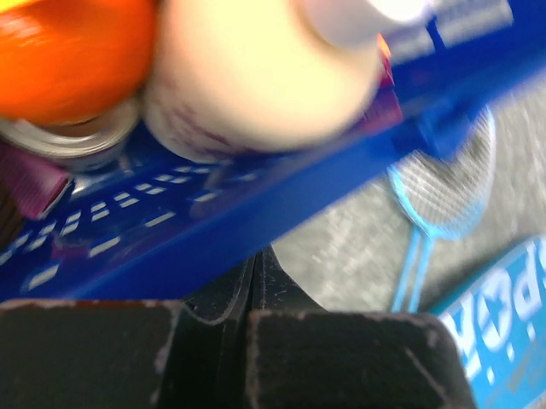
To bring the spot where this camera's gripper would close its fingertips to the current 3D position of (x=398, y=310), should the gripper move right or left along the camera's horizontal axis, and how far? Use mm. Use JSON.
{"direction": "right", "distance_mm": 154}

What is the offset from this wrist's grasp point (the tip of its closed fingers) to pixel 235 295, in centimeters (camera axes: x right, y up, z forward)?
(-0.4, -0.5, -6.4)

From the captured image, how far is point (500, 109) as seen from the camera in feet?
1.597

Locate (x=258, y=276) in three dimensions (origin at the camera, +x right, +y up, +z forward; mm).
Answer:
(-4, -21, 100)

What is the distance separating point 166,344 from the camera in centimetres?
3.3

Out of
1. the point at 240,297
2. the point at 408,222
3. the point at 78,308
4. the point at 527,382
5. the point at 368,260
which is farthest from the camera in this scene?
the point at 527,382

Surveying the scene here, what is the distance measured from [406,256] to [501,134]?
0.860ft

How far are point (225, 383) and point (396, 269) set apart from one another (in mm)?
362

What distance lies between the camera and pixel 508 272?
453mm

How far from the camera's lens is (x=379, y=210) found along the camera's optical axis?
1.229 ft

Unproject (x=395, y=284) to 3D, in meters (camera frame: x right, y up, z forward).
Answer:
(0.144, -0.090, 0.388)

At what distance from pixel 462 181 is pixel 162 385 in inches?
18.66

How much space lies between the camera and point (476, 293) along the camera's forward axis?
406 mm

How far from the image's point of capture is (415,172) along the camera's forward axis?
38.7cm

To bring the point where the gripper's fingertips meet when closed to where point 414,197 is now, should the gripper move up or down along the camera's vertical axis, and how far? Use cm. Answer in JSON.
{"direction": "up", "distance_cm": 2.9}

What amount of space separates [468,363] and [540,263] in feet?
0.751

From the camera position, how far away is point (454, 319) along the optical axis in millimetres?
375

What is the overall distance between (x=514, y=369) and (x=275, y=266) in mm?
533

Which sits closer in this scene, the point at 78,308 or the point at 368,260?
the point at 78,308

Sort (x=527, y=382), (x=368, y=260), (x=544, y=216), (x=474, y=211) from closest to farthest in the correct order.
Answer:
1. (x=368, y=260)
2. (x=474, y=211)
3. (x=527, y=382)
4. (x=544, y=216)

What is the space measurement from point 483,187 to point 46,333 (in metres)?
0.516

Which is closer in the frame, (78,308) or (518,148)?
(78,308)

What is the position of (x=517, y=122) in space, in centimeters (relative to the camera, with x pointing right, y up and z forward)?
(37.9, 13.0, 51.0)

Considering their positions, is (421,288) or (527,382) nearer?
(421,288)

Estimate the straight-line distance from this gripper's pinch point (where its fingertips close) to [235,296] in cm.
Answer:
6.5

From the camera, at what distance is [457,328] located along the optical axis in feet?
1.253

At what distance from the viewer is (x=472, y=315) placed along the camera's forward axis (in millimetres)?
403
